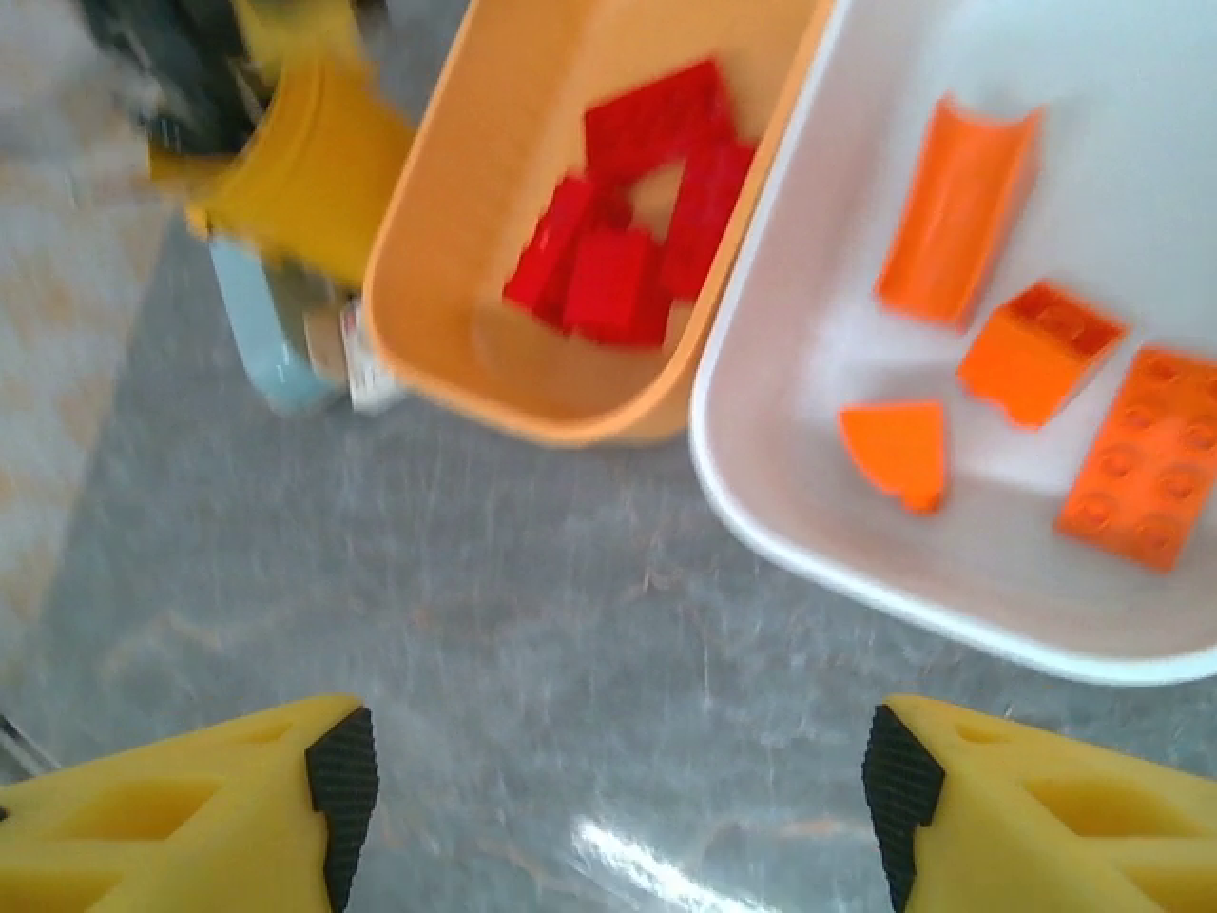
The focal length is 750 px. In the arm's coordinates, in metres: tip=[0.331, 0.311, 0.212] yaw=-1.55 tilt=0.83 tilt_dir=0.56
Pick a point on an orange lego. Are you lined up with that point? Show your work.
Orange lego: pixel (1134, 505)
Where the gripper would land if it went straight down: (892, 664)
Offset right in the picture ~ 0.076 m
Offset up in the picture ~ 0.047 m
Picture right, in the arm's axes = (cos(yaw), sin(yaw)) = (cos(-1.55), sin(-1.55)) = (0.021, -1.000)
Picture up, in the arm's axes = (-sin(yaw), cos(yaw)) = (1.000, 0.021)
Move = offset right * picture right + offset up * picture up = 0.076 * (0.021, -1.000) + 0.047 * (1.000, 0.021) = (0.049, -0.075) m
Goal = tip + move = (0.331, 0.311) + (0.049, -0.075) = (0.380, 0.236) m
Length of the move = sqrt(0.049**2 + (-0.075)**2) = 0.090 m
Lined up (within 0.02 m)? 0.090 >= 0.02, so no
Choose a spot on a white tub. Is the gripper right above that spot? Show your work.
White tub: pixel (1117, 223)
Where the gripper would land if it went straight down: (892, 664)
Offset right in the picture ~ 0.085 m
Offset up in the picture ~ 0.142 m
Picture right, in the arm's axes = (cos(yaw), sin(yaw)) = (cos(-1.55), sin(-1.55)) = (0.021, -1.000)
Picture up, in the arm's axes = (-sin(yaw), cos(yaw)) = (1.000, 0.021)
Move = offset right * picture right + offset up * picture up = 0.085 * (0.021, -1.000) + 0.142 * (1.000, 0.021) = (0.144, -0.082) m
Goal = tip + move = (0.331, 0.311) + (0.144, -0.082) = (0.475, 0.229) m
Length of the move = sqrt(0.144**2 + (-0.082)**2) = 0.166 m
Lined up (within 0.02 m)? 0.166 >= 0.02, so no
